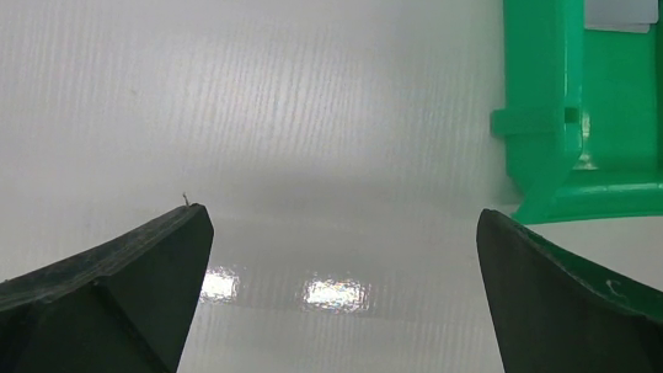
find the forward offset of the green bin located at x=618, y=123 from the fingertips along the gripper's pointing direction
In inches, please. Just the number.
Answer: 4.9
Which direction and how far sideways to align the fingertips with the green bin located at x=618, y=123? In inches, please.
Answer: 6.4 right
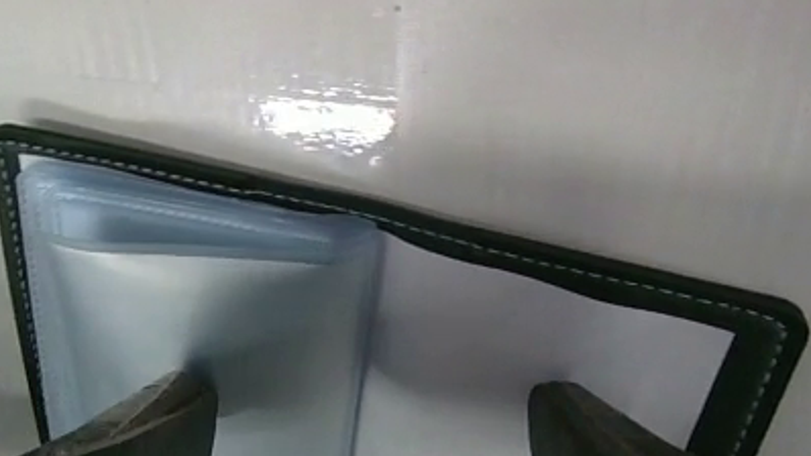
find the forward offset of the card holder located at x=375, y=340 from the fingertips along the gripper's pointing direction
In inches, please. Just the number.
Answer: 0.7
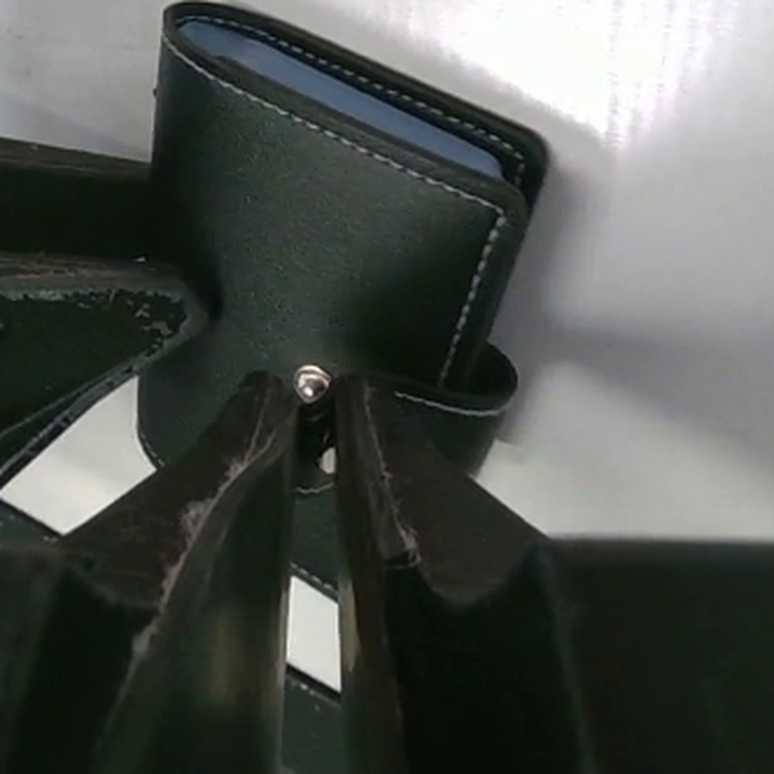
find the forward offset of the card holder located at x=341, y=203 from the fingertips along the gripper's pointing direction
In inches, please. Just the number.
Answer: 0.9
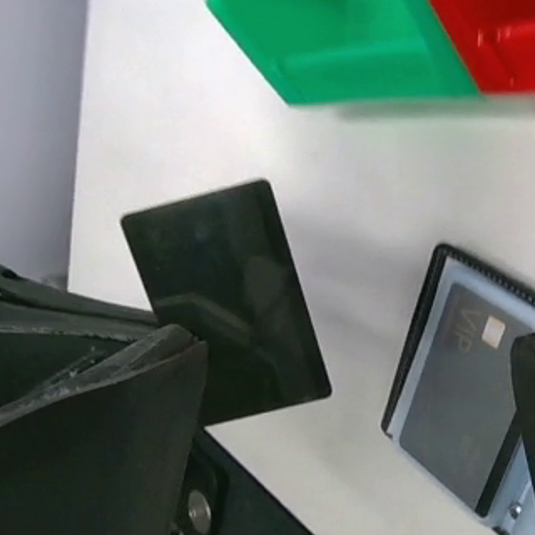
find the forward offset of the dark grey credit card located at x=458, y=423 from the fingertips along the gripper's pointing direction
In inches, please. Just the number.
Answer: 1.8
